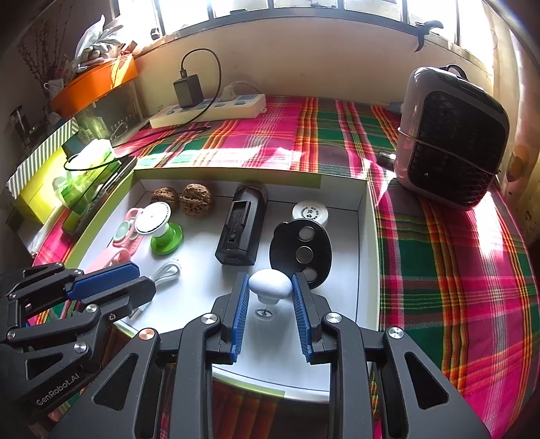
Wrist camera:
Q: Would a person carrying the white box at pixel 363,236 over to the white knob have to move it toward the right or the left side of the photo?
[A] left
[B] right
A: A
Q: Should the white knob go down or up in the frame in order to reach the white round cap at pixel 310,212?
[A] down
[B] up
A: B
Q: What 3D move in camera directions (left/right, up/down, forward/back) takes the white box at pixel 363,236 to the position of the white round cap at pixel 310,212?
[A] 3.7 cm left, then 1.7 cm up, then 1.0 cm forward
[B] 3.7 cm right, then 1.7 cm up, then 1.0 cm forward
A: A
Q: Is the width of the white knob greater than 0.9 cm?
[A] Yes
[B] No
A: A
